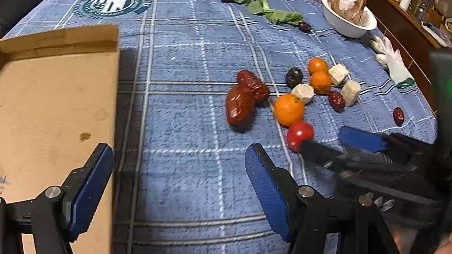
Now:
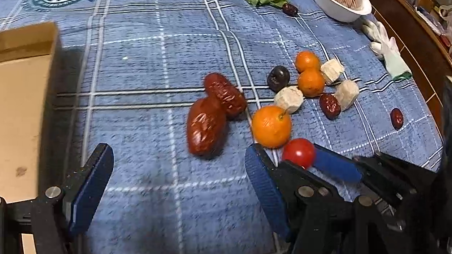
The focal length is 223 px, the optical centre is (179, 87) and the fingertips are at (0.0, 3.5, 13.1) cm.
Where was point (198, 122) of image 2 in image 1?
[234, 100]
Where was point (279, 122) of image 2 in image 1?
[294, 105]
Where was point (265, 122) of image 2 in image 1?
[284, 104]
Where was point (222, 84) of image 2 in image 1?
[251, 77]
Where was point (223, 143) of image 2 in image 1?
[252, 121]
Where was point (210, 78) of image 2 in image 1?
[242, 73]
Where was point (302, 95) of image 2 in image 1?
[313, 90]
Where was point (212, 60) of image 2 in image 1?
[242, 63]
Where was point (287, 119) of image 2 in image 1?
[301, 104]
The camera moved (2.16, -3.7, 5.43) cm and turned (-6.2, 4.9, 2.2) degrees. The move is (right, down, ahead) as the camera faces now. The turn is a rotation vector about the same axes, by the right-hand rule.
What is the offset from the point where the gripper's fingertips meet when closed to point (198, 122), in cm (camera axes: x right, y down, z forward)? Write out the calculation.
In image 1: (234, 100)
Lens distortion: small
Corrected for the turn = (234, 100) rotated by (6.2, -4.9, -2.2) degrees = (214, 74)
Disparity in y = 74 − 122 = -48 px
Pixels from centre = 74 − 87 = -13 px
Depth = (focal length × move down − pixels from centre × move ahead) / disparity = (223 × (-3.7) − (-13) × 5.43) / (-48) = (-825.1 − (-70.59)) / (-48) = -754.51 / (-48) = 15.7 cm
Right of the camera = (x − centre x) × depth / focal length = (198 − 179) × 15.7 / 223 = 1.3 cm
Down from the camera = (y − centre y) × depth / focal length = (122 − 87) × 15.7 / 223 = 2.5 cm
From the fingertips = (right, down, depth) − fingertips = (1.3, 2.5, 15.7) − (0.0, 3.5, 13.1) = (1.3, -1.0, 2.6) cm
Would closing now pinch that exact spot? no
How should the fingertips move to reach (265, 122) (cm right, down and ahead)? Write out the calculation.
In image 1: (284, 104)
Lens distortion: small
Corrected for the turn = (284, 104) rotated by (6.2, -4.9, -2.2) degrees = (262, 76)
Disparity in y = 76 − 122 = -46 px
Pixels from centre = 76 − 87 = -11 px
Depth = (focal length × move down − pixels from centre × move ahead) / disparity = (223 × (-3.7) − (-11) × 5.43) / (-46) = (-825.1 − (-59.73)) / (-46) = -765.37 / (-46) = 16.6 cm
Right of the camera ≈ 6.8 cm
Down from the camera ≈ 2.8 cm
From the fingertips = (right, down, depth) − fingertips = (6.8, 2.8, 16.6) − (0.0, 3.5, 13.1) = (6.8, -0.7, 3.5) cm
Would closing now pinch that exact spot? no
